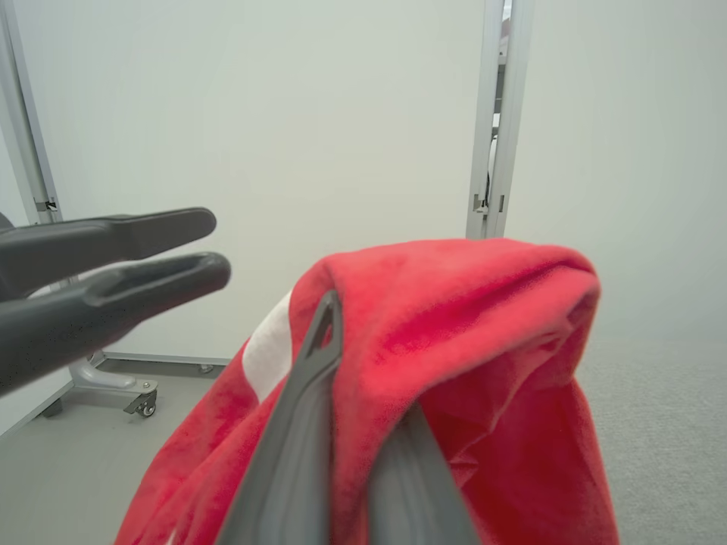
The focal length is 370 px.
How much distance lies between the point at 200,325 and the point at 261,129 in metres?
0.501

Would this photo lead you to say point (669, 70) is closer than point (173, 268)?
No

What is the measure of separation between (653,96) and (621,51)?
10.1 cm

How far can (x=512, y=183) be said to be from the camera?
2.479 ft

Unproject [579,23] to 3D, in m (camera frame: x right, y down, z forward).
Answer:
(0.376, -0.435, 0.658)

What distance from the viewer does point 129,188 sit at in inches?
31.35

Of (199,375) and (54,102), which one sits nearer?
(54,102)

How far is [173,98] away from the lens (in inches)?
28.63

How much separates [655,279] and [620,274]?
7.0 cm

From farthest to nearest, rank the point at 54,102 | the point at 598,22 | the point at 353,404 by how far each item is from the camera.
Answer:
the point at 54,102 → the point at 598,22 → the point at 353,404

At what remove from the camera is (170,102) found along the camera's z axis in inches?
28.76

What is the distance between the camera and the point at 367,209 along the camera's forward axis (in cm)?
79.0

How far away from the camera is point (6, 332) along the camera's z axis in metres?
0.071

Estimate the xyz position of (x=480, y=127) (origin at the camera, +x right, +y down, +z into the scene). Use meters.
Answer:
(0.223, -0.279, 0.731)

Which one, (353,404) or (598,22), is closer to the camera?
(353,404)

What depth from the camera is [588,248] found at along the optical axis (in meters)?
0.774

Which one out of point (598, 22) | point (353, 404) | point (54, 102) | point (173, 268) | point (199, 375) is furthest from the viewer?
point (199, 375)

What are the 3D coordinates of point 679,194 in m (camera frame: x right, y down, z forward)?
(0.600, -0.149, 0.735)

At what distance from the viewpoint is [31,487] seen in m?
0.657

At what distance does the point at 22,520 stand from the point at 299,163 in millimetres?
845

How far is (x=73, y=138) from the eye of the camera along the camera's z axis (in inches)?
29.92

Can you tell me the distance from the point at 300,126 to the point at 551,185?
50.9 cm

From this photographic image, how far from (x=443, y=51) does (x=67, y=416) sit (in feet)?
3.814
